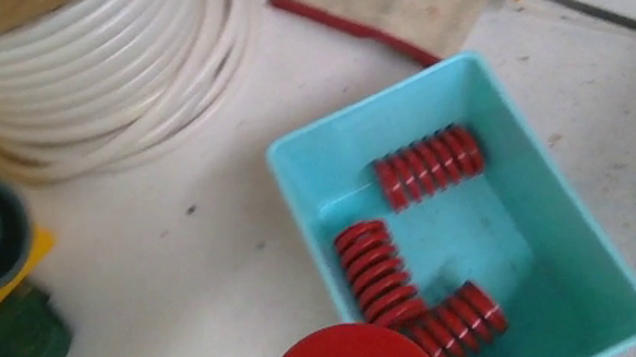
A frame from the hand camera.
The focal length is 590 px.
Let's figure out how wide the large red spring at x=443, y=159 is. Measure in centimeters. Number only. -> 2.7
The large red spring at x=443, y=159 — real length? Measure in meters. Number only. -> 0.054
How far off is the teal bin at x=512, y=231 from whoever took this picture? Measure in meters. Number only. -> 0.306
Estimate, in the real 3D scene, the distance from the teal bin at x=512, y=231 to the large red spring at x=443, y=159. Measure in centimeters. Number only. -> 5.3
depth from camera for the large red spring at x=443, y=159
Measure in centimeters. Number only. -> 29.7
